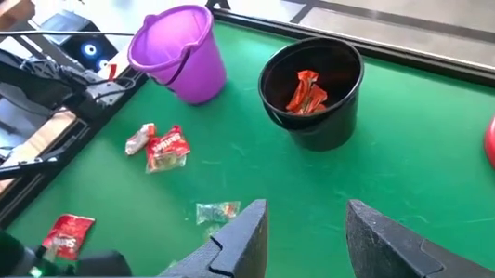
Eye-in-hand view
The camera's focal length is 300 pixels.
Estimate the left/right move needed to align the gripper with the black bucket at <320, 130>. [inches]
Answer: Right by 1.5 inches.
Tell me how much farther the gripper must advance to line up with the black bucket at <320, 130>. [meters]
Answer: 0.306 meters.
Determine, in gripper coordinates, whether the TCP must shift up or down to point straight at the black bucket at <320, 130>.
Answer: Down.
